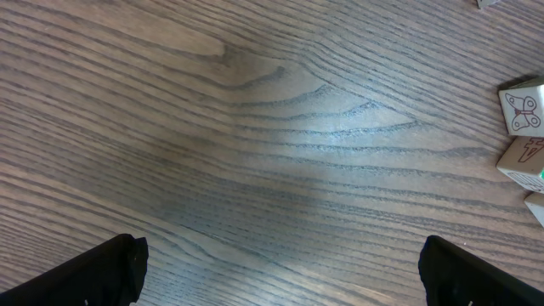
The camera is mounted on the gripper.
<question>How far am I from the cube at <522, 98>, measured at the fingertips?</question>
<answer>Something like 0.176 m.</answer>
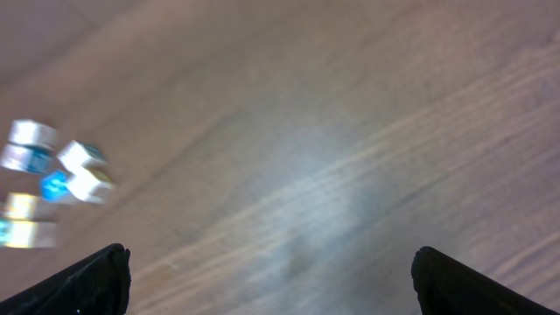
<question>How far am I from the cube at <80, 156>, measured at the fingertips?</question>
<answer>Something like 0.355 m.</answer>
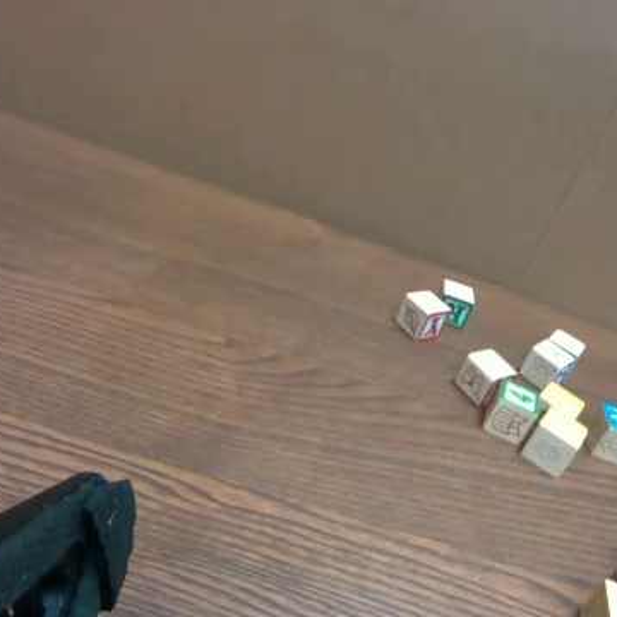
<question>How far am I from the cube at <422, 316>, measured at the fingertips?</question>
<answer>Something like 0.375 m.</answer>
